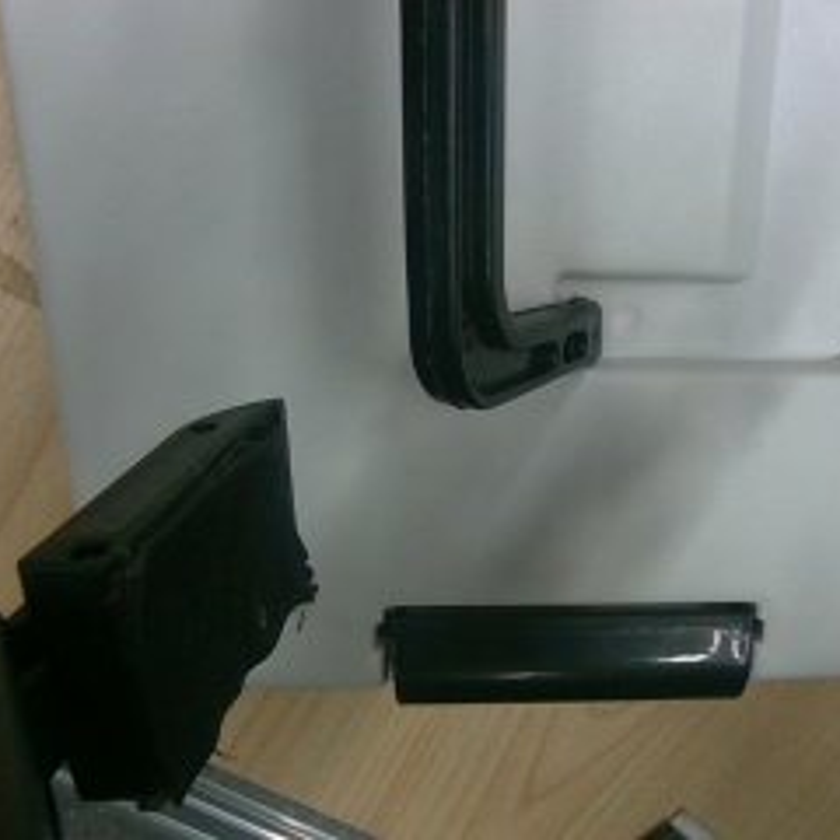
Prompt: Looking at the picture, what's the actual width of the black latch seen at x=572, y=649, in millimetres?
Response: The estimated width of the black latch seen at x=572, y=649 is 18 millimetres.

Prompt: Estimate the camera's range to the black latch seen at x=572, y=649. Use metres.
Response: The distance between the lens and the black latch seen at x=572, y=649 is 0.140 metres.

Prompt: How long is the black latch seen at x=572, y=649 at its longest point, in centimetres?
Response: Along its longest axis, the black latch seen at x=572, y=649 measures 6.8 centimetres.

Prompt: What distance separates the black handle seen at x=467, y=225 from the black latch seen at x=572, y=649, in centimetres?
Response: Between the black handle seen at x=467, y=225 and the black latch seen at x=572, y=649, the distance is 8.6 centimetres.

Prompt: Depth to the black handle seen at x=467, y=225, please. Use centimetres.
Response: From the lens, the black handle seen at x=467, y=225 is about 8.4 centimetres away.

